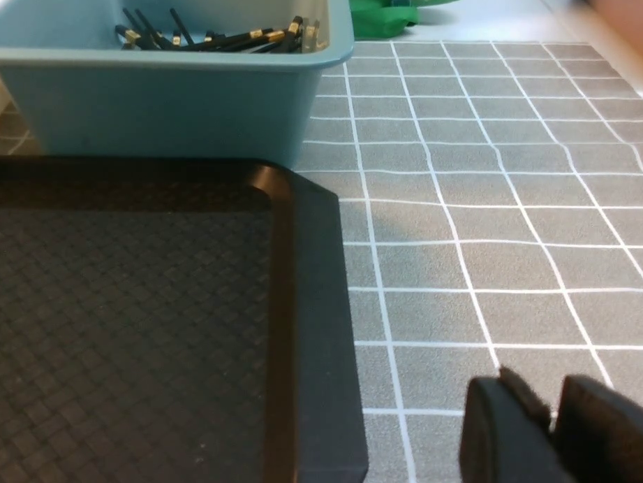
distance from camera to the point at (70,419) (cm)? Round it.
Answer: 27 cm
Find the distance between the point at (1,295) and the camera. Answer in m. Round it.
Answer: 0.33 m
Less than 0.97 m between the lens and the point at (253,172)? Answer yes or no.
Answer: yes
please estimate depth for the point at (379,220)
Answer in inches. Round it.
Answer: 16 in
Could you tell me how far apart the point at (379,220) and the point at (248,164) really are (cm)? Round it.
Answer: 10 cm
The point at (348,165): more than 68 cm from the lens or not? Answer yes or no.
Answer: no
